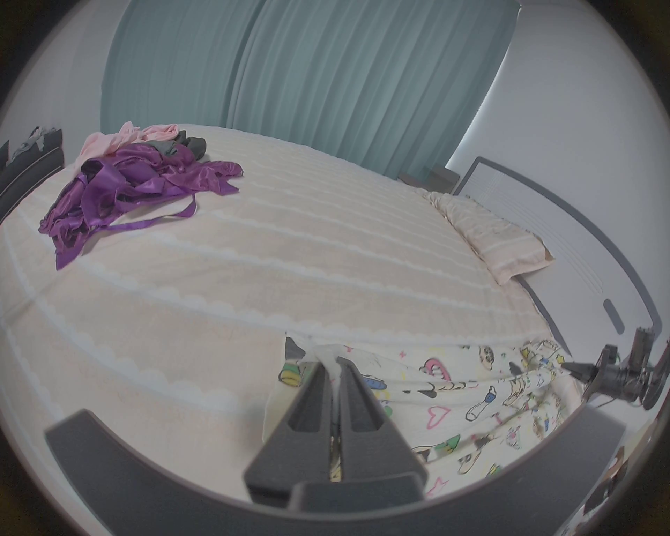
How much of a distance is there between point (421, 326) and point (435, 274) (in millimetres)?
163

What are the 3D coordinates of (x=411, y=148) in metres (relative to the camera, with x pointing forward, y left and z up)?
(1.244, -0.635, 0.981)

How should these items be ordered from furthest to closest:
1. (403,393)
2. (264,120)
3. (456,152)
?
(456,152) > (264,120) > (403,393)

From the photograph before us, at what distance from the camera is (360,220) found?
39.2 cm

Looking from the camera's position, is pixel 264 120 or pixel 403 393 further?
pixel 264 120

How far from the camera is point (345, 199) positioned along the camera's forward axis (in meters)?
0.46

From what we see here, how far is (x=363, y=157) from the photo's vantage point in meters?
1.25

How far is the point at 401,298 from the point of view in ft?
0.81

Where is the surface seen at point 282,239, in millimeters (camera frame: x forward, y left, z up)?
(252, 74, 41)

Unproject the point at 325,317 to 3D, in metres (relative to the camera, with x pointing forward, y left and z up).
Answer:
(0.184, 0.009, -0.051)

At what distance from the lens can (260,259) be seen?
0.21 metres

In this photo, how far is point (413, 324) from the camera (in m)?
0.22

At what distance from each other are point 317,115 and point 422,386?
147.2cm

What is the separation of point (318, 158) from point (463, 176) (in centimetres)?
110.7

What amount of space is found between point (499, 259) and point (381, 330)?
0.63 meters

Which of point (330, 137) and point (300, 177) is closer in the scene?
point (300, 177)

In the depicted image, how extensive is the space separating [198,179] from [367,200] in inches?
17.28

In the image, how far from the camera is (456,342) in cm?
22.0

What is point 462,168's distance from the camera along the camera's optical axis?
110.7 cm

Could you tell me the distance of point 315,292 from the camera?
8.04 inches

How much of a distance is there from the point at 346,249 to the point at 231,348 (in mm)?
212

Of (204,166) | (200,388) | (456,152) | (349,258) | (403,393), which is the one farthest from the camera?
(456,152)
